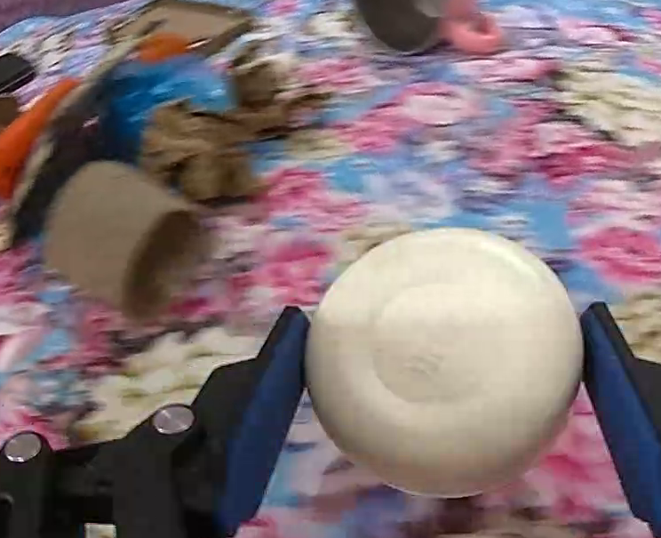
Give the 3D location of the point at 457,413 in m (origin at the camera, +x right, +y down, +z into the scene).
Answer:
(0.022, 0.027, 0.097)

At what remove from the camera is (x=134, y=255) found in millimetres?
172

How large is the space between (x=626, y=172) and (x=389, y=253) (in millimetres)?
144

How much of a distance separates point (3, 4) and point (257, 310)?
141.6 cm

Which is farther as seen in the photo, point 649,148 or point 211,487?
point 649,148

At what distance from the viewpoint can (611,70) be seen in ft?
0.851

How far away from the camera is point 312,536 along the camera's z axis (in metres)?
0.130

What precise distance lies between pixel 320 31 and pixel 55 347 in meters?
0.289

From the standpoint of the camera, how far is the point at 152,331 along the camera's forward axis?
0.621 ft

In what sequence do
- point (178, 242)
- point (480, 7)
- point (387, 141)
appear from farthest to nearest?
point (480, 7)
point (387, 141)
point (178, 242)

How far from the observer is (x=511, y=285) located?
0.348 ft

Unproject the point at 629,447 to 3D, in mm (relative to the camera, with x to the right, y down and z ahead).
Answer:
(46, 31, 77)

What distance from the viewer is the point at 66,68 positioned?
0.409 metres

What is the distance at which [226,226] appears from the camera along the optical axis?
0.733 feet

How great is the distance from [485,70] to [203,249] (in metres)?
0.189

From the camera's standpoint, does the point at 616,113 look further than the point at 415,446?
Yes

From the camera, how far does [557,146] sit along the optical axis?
228mm

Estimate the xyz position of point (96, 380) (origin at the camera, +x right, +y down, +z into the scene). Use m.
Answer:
(-0.081, 0.040, 0.174)

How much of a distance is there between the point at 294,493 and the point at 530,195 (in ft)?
0.478

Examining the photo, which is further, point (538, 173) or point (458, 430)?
point (538, 173)

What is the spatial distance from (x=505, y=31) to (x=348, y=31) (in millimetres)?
112

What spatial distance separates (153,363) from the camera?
178 mm

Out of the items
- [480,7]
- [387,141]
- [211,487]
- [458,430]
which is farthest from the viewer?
[480,7]
